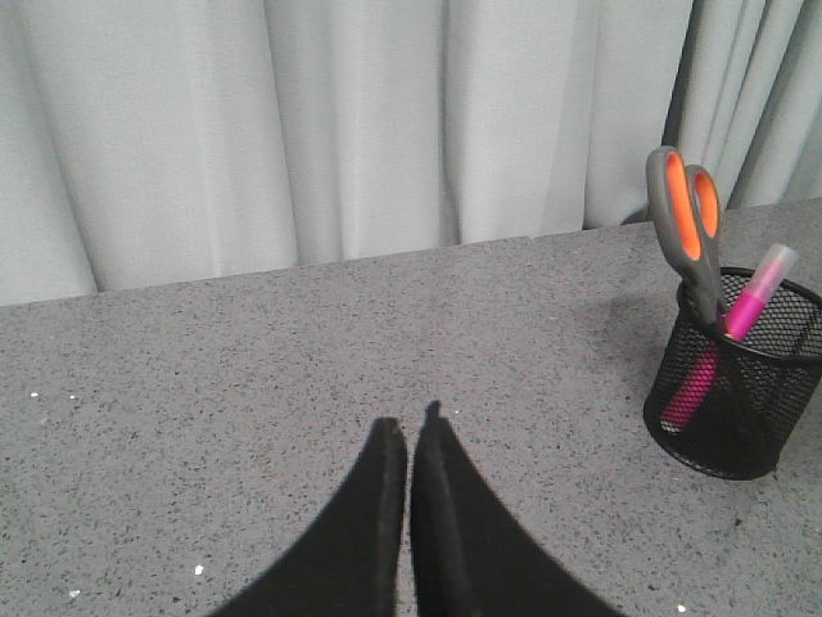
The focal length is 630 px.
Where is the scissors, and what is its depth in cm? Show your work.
Position in the image: (683, 199)
Endpoints: (680, 154), (692, 302)
Size in the image = sqrt((692 - 680)^2 + (302 - 154)^2) = 148 px
Actual size: about 8.4 cm
Distance = focal length * actual size / size in the image = 630 * 8.4 / 148 = 35.8 cm
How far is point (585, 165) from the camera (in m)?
0.58
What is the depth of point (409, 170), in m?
0.53
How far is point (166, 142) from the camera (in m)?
0.46
